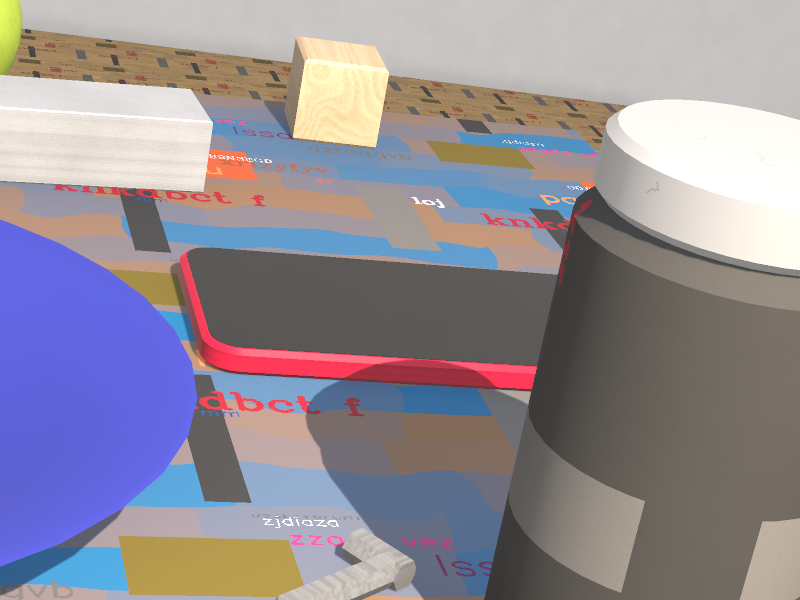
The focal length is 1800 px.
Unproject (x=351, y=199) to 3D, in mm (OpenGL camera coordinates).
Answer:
(-18, 37, -657)

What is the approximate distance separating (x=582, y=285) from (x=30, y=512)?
0.132 m

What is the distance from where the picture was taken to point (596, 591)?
36.0 centimetres

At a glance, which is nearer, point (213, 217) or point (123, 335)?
point (123, 335)

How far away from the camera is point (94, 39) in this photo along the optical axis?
159.45 inches

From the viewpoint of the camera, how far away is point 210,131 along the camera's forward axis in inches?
24.65

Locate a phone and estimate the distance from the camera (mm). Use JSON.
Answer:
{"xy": [365, 318], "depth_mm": 538}

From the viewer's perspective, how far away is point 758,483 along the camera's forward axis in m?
0.346

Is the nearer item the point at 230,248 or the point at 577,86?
the point at 230,248

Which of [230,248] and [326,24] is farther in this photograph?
[326,24]

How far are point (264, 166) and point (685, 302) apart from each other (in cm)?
35.8

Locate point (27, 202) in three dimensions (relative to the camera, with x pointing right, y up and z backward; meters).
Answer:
(-0.124, 0.032, -0.598)

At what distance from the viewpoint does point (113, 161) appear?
2.033 ft

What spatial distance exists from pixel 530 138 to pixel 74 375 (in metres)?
0.348

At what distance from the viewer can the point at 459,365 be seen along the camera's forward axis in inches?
20.49

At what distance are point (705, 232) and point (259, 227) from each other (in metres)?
0.301

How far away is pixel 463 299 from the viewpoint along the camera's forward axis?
1.853ft

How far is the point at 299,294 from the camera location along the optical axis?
1.790 feet
